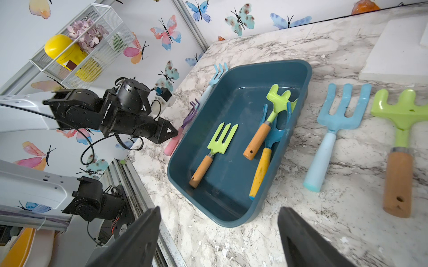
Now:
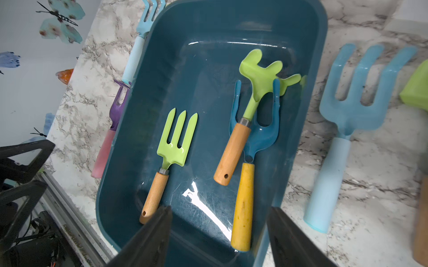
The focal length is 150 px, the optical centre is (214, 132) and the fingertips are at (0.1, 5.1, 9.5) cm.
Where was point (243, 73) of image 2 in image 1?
[269, 99]
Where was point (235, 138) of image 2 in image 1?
[260, 130]
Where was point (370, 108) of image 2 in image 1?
[350, 118]
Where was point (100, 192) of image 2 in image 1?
[170, 161]
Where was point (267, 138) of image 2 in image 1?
[281, 135]
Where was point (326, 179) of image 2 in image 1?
[318, 156]
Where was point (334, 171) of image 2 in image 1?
[323, 151]
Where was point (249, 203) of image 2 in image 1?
[264, 170]
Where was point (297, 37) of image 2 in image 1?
[301, 81]
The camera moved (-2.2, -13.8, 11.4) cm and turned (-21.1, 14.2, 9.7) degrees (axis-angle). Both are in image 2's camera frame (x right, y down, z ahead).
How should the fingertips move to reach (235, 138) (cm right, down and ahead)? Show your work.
Same point in image 1: (260, 130)
Lens distortion: small
Without the rotation = (260, 130) rotated by (21.1, -14.2, -9.7) degrees = (217, 68)
Shift in y = 68 - 138 = -70 px
Pixels from centre = 68 - 132 = -64 px
Depth = (focal length * move down - pixels from centre * move ahead) / shift = (150 * (-13.8) - (-64) * 11.4) / (-70) = (-2070 - (-729.6)) / (-70) = -1340.4 / (-70) = 19.1 cm
Right of the camera = (x - centre x) * depth / focal length = (235 - 214) * 19.1 / 150 = 2.7 cm
Down from the camera = (y - centre y) * depth / focal length = (138 - 132) * 19.1 / 150 = 0.8 cm
Offset = (right, down, depth) - fingertips = (2.7, 0.8, 19.1) - (0.1, 5.1, 9.5) = (2.6, -4.3, 9.6) cm
Between the fingers? no
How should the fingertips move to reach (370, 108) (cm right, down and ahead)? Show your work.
Same point in image 1: (350, 118)
Lens distortion: small
Without the rotation = (350, 118) rotated by (21.1, -14.2, -9.7) degrees = (297, 46)
Shift in x = 297 - 370 = -73 px
Pixels from centre = 297 - 214 = 83 px
Depth = (focal length * move right - pixels from centre * move ahead) / shift = (150 * (-2.2) - 83 * 11.4) / (-73) = (-330 - 946.2) / (-73) = -1276.2 / (-73) = 17.5 cm
Right of the camera: about 18.2 cm
Down from the camera: about -2.6 cm
Offset = (right, down, depth) - fingertips = (18.2, -2.6, 17.5) - (0.1, 5.1, 9.5) = (18.1, -7.7, 8.0) cm
Between the fingers? no
